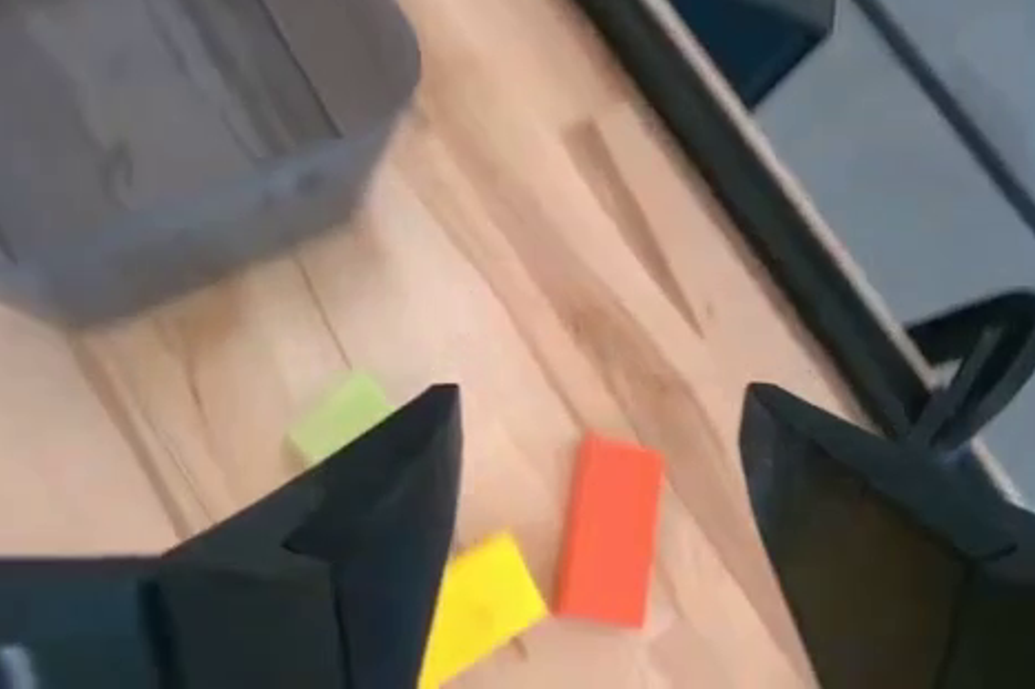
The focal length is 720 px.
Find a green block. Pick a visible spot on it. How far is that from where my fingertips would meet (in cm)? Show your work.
Where the fingertips would meet: at (606, 415), depth ≈ 10.9 cm
Green block: at (340, 419), depth ≈ 23.9 cm
Ahead = object depth - fingertip depth = 23.9 - 10.9 = 13.0 cm
Right of the fingertips ≈ -7.6 cm
Down from the fingertips ≈ 2.4 cm
Total distance = √(ahead² + right² + down²) = √(13.0² + (-7.6)² + 2.4²) = 15.2 cm
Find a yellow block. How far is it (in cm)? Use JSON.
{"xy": [484, 601], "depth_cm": 22.8}
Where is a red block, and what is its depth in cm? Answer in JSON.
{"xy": [603, 528], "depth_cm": 24.6}
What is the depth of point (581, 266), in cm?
29.0
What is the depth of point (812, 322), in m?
0.307
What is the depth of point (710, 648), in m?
0.253
